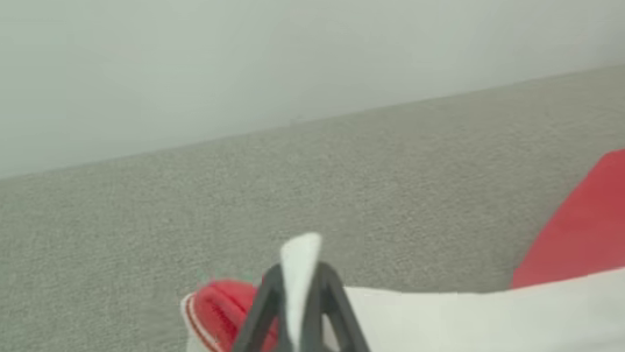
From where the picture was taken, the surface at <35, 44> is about 457 millimetres away.
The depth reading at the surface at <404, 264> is 251 millimetres.
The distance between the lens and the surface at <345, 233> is 272 millimetres.
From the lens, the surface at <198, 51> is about 506 millimetres away.
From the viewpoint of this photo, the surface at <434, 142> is 357 millimetres away.
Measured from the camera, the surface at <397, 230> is 272 millimetres away.
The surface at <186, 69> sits 509 millimetres from the camera.
